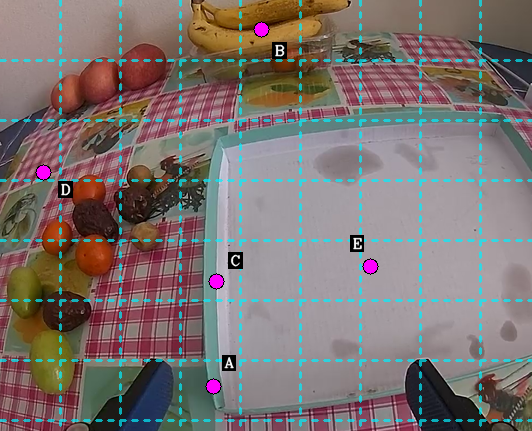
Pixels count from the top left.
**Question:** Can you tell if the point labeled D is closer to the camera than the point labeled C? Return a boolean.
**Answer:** False

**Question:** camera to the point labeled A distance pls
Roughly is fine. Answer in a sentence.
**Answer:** Seen from the camera, the point labeled A lies at a depth of 17 cm.

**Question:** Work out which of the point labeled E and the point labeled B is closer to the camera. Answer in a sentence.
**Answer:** Of the point labeled B and the point labeled E, the one nearer the lens is the point labeled E.

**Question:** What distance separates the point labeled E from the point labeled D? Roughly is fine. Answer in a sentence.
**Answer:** A string stretched from the point labeled E to the point labeled D would measure 44 cm.

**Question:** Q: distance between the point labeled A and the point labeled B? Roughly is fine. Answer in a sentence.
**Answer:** The 3D distance between the point labeled A and the point labeled B comes to 40 cm.

